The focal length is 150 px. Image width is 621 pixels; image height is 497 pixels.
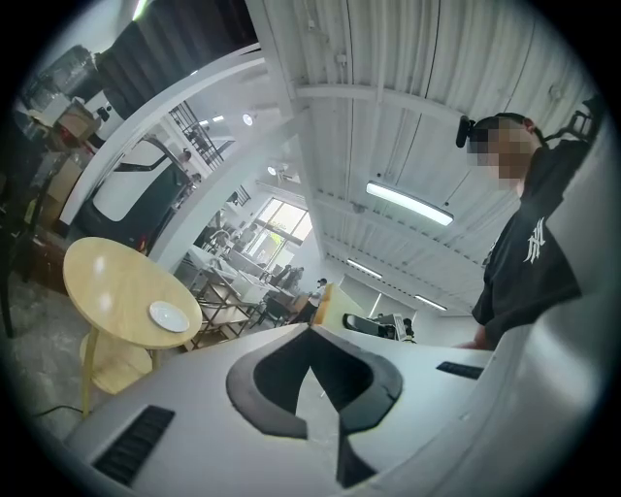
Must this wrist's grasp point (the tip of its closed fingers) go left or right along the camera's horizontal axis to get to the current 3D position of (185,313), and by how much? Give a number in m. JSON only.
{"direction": "left", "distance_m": 0.487}

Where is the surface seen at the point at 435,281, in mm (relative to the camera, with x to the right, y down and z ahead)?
(3279, 861, 3110)

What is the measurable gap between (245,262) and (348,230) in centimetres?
243.7

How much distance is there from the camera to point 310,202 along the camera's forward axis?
9.503ft

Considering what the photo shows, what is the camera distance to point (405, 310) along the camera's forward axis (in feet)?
12.220

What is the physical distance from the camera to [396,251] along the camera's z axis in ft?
10.124

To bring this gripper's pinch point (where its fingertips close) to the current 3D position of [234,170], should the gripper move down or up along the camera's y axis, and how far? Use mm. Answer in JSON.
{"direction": "up", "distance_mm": 751}

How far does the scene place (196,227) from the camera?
105.0 cm

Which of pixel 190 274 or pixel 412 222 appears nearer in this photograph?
pixel 190 274

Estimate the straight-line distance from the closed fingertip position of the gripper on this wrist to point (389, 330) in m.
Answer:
0.234

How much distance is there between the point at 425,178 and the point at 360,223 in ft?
5.444

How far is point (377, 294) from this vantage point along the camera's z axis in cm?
395.2

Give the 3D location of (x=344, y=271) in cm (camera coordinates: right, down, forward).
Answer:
(105.3, 66.7, 430.5)

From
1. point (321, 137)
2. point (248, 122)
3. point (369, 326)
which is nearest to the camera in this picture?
point (369, 326)

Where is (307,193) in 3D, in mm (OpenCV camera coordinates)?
(-52, -1054, 2677)

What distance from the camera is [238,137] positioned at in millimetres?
5287

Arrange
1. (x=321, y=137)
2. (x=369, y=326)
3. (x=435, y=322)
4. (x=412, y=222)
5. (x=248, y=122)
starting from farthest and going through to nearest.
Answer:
(x=248, y=122) → (x=435, y=322) → (x=412, y=222) → (x=321, y=137) → (x=369, y=326)

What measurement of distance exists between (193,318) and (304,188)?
2.569 meters

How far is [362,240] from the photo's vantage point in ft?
11.618

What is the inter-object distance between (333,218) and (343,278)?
72.28 inches

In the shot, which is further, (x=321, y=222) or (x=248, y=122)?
(x=248, y=122)

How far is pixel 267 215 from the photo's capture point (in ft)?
15.526

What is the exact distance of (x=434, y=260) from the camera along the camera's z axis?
2506mm

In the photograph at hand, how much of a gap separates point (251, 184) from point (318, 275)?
13.483 feet

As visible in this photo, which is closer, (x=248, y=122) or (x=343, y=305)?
(x=343, y=305)

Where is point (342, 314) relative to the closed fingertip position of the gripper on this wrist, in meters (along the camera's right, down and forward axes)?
(0.048, 0.060, 0.130)

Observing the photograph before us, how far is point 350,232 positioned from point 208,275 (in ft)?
10.259
